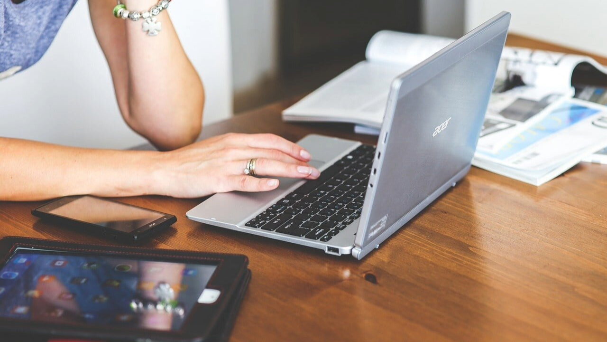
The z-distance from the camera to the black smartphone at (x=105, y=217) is 817 mm.
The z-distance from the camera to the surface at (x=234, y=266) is 714 mm.
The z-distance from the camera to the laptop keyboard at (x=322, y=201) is 832 mm.
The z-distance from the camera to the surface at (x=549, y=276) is 742 mm.
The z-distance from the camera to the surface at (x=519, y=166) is 907 mm.
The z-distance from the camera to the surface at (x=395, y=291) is 723 mm.
